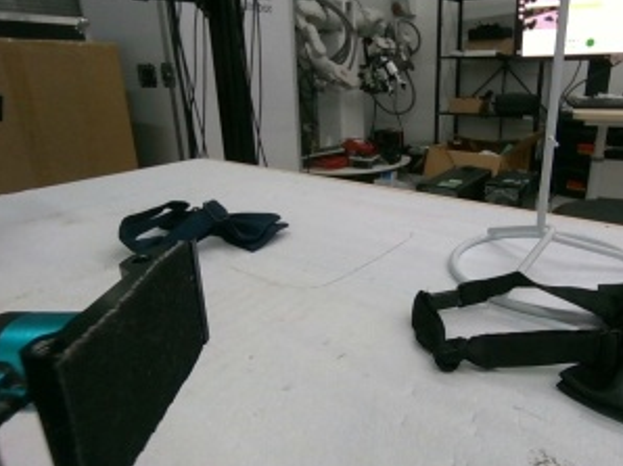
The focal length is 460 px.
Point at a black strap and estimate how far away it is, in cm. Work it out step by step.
Position in the image: (245, 228)
Endpoints: (119, 227), (287, 224)
Apparent size = sqrt((287 - 119)^2 + (227 - 224)^2) = 168 px
Physical size: about 13.0 cm
Depth = focal length * physical size / apparent size = 460 * 13.0 / 168 = 35.6 cm
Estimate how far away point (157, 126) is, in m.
2.229
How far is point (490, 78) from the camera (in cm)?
324.9
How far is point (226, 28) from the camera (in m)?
1.354
